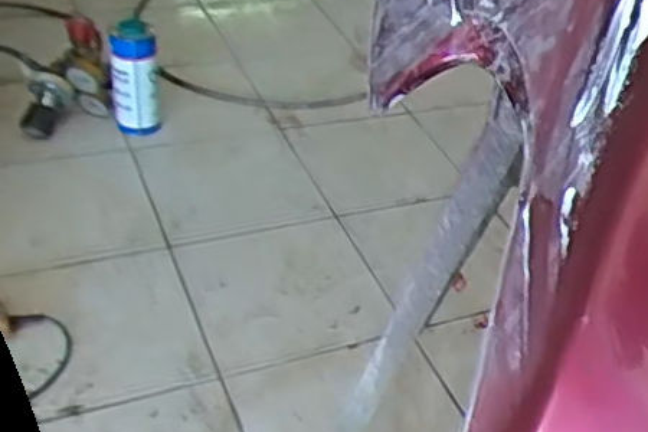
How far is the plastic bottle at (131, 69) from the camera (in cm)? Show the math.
Opposite edges: (131, 17), (138, 135)
Actual size ~ 21.7 cm
Size in the image = sqrt((138 - 131)**2 + (135 - 17)**2) = 118 px
Focal length ~ 810 px
Depth = focal length * actual size / size in the image = 810 * 21.7 / 118 = 149.0 cm
